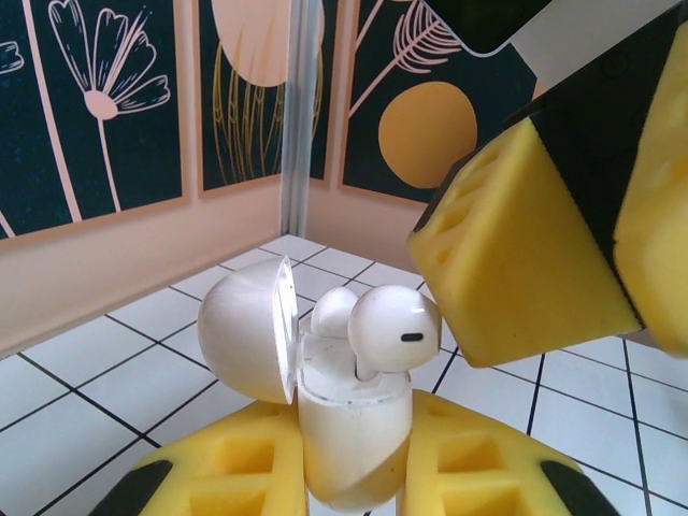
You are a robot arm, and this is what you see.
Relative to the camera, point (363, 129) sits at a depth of 31.0 in.
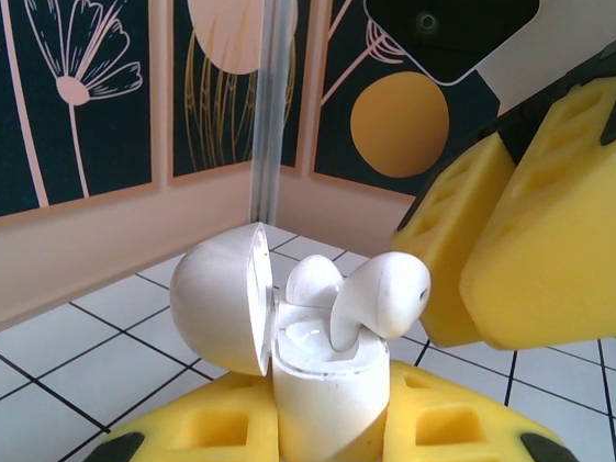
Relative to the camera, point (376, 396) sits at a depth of 3.0 in.
